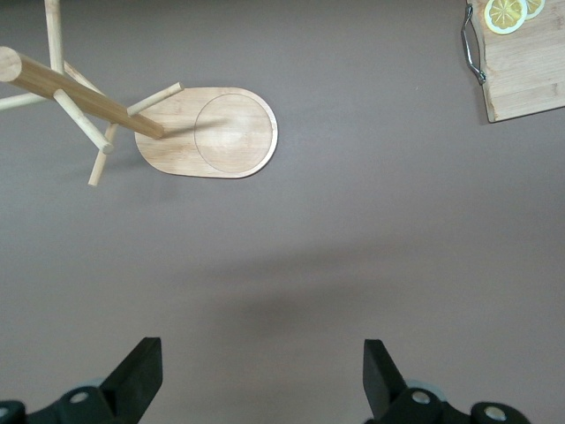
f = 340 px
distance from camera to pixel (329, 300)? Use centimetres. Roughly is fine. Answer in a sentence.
The estimated depth of pixel (329, 300) from the camera is 55 centimetres.

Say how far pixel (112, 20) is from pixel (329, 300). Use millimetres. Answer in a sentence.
The estimated distance from pixel (329, 300) to pixel (112, 20) is 547 millimetres.

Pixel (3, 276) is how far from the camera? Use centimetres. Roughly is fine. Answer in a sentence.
The z-distance from the camera to pixel (3, 276) is 55 centimetres.

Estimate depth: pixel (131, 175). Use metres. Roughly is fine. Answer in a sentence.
From the viewpoint of this photo, pixel (131, 175) is 0.53 metres away.

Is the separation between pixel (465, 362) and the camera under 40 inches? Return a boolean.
true

